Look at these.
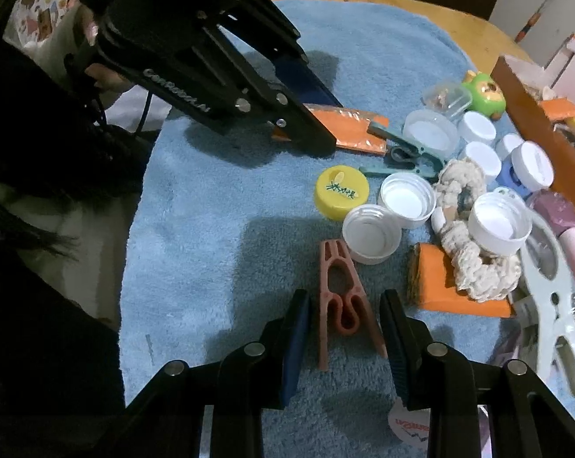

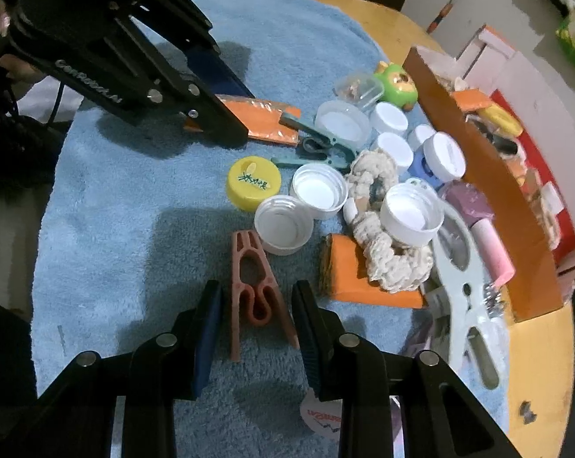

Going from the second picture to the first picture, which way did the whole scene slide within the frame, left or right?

right

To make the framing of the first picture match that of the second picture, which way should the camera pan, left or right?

right

